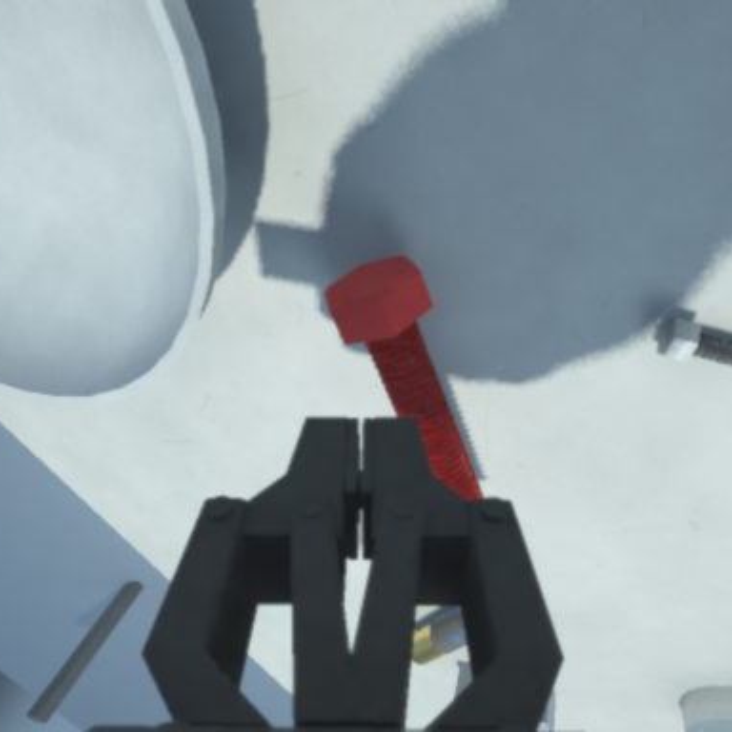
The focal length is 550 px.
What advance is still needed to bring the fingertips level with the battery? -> The forward offset of the battery from the gripper's fingertips along the tool axis is 3.8 cm.
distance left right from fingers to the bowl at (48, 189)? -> Relative to the jaws, the side-to-side position of the bowl is 9.9 cm left.
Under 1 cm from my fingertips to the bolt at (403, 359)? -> No.
